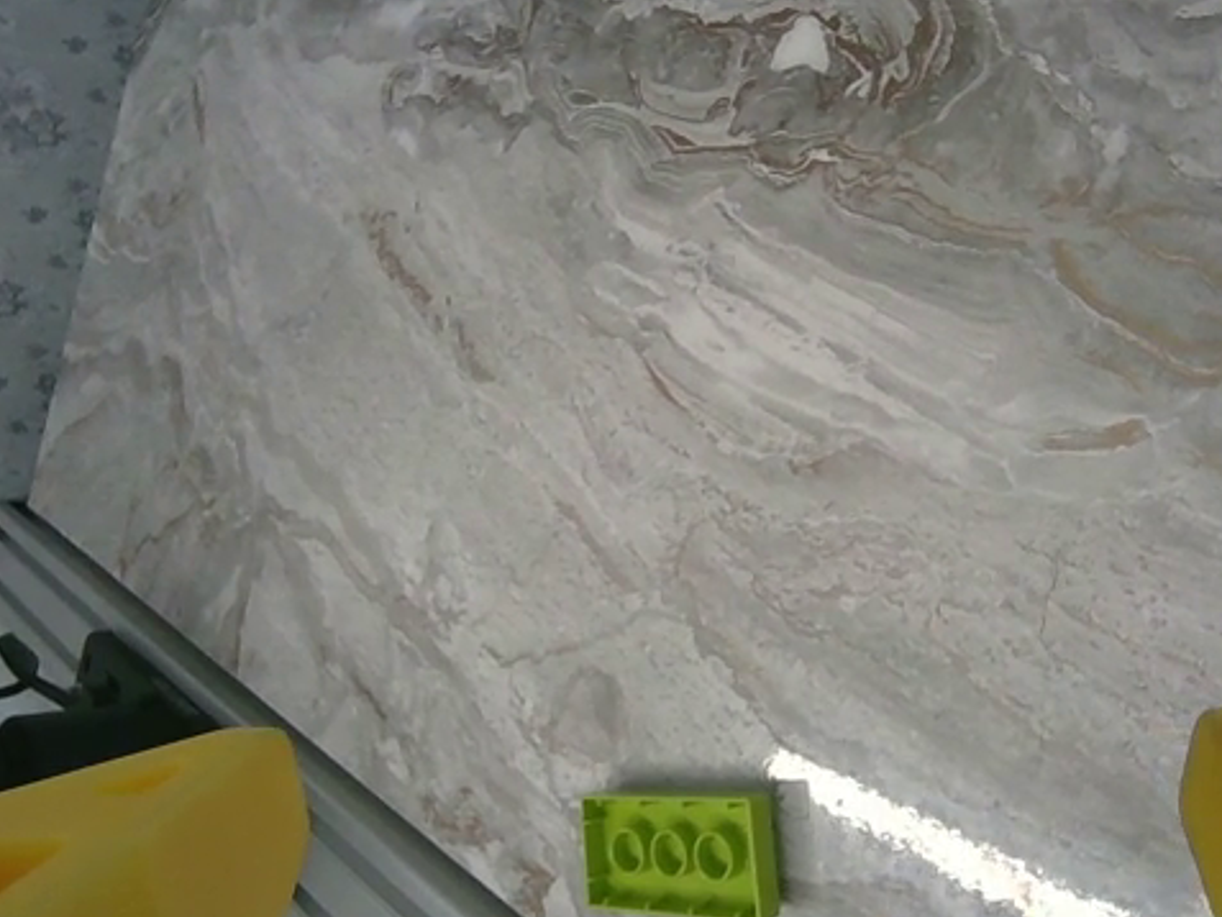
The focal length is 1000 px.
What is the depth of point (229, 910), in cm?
8.2
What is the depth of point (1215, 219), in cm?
22.6
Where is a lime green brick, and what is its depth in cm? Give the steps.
Pixel: (667, 854)
Endpoints: (680, 795), (680, 915)
Apparent size = 915 − 795 = 120 px
Actual size ≈ 3.2 cm
Depth = focal length × actual size / apparent size = 1000 × 3.2 / 120 = 26.7 cm
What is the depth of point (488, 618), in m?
0.355
